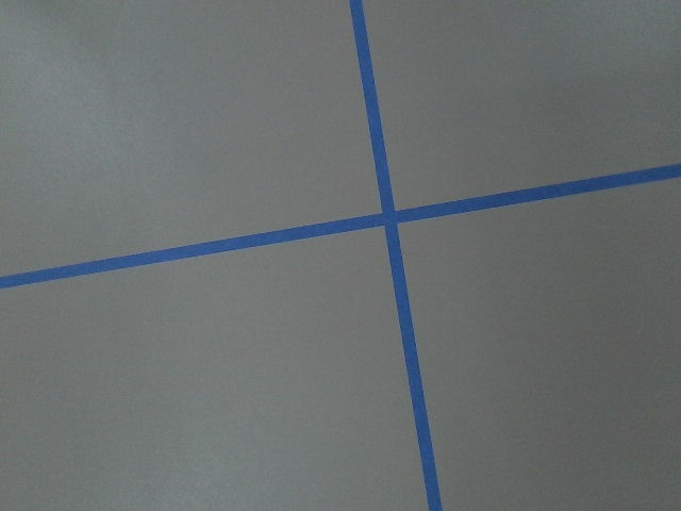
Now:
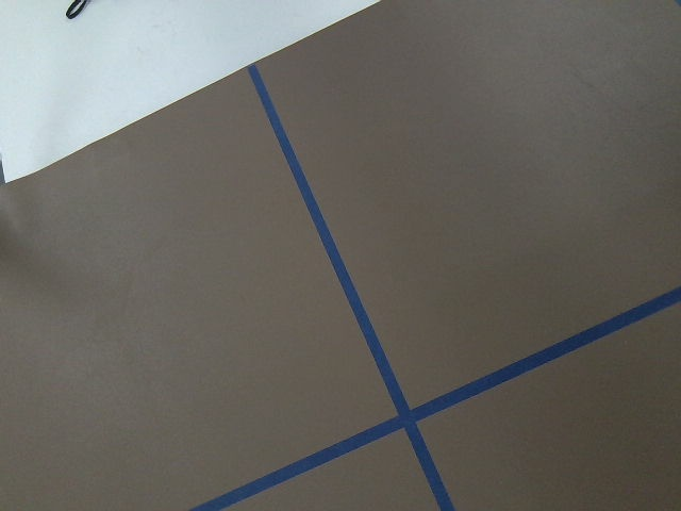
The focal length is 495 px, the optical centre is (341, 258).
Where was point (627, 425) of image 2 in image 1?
[599, 275]
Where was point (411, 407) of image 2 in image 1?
[396, 208]
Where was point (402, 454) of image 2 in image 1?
[376, 249]
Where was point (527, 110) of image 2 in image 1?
out of view
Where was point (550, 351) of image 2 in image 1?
[554, 189]
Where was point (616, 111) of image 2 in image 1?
out of view
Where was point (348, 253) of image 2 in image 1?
[376, 31]
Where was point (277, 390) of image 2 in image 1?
[266, 158]
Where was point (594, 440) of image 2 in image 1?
[563, 280]
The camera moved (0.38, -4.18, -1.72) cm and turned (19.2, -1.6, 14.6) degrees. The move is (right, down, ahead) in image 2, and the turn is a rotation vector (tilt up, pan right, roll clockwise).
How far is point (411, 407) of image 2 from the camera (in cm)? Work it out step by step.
Same point in image 1: (396, 208)
Lens distortion: small
With the camera's turn undone = (396, 208) rotated by (-19.2, 1.6, -14.6) degrees = (418, 360)
Disparity in y = 360 - 407 = -47 px
Pixels from centre = 360 - 258 = 102 px
Depth = (focal length * move down - pixels from centre * move ahead) / disparity = (495 * (-4.18) - 102 * (-1.72)) / (-47) = (-2069.1 - (-175.44)) / (-47) = -1893.66 / (-47) = 40.3 cm
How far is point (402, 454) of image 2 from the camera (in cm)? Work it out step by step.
Same point in image 1: (376, 249)
Lens distortion: small
With the camera's turn undone = (376, 249) rotated by (-19.2, 1.6, -14.6) degrees = (410, 408)
Disparity in y = 408 - 454 = -46 px
Pixels from centre = 408 - 258 = 150 px
Depth = (focal length * move down - pixels from centre * move ahead) / disparity = (495 * (-4.18) - 150 * (-1.72)) / (-46) = (-2069.1 - (-258)) / (-46) = -1811.1 / (-46) = 39.4 cm
